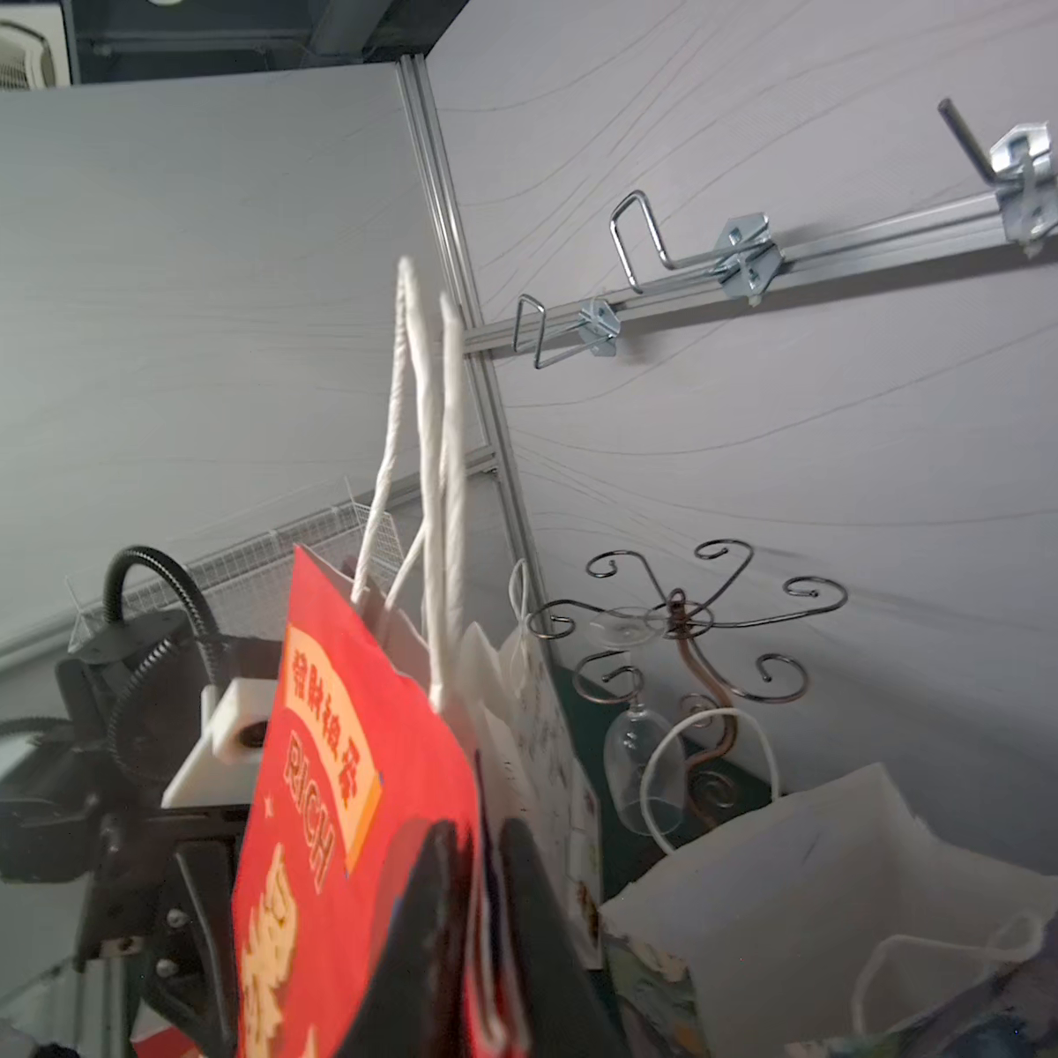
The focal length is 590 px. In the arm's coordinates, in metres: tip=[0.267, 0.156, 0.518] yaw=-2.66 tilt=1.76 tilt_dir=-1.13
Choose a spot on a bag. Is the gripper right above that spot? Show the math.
Bag: pixel (821, 935)
Where the gripper would land: (472, 855)
Gap right in the picture ≈ 0.167 m
Gap up in the picture ≈ 0.230 m (measured in the arm's xy plane; from this camera angle, the point appears below the landing spot)
Picture right, in the arm's axes = (cos(yaw), sin(yaw)) = (cos(-2.66), sin(-2.66)) = (-0.886, -0.463)
Picture up, in the arm's axes = (-sin(yaw), cos(yaw)) = (0.463, -0.886)
Move = gap right · picture right + gap up · picture up = 0.167 · (-0.886, -0.463) + 0.230 · (0.463, -0.886) = (-0.041, -0.281) m
New position = tip + move = (0.267, 0.156) + (-0.041, -0.281) = (0.226, -0.125) m
Distance to move = √((-0.041)² + (-0.281)²) = 0.284 m
Lined up (within 0.02 m)? 0.284 ≥ 0.02, so no
